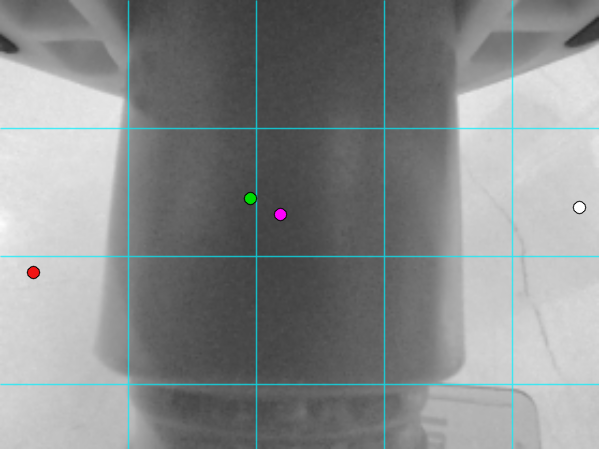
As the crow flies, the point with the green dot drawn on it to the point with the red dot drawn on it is 8.4 centimetres.
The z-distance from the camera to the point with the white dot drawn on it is 22.2 centimetres.
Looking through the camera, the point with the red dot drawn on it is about 10.0 centimetres away.
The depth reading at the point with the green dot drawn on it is 5.0 centimetres.
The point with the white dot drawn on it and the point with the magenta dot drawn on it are 24.5 centimetres apart.
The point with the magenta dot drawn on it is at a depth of 5.0 centimetres.
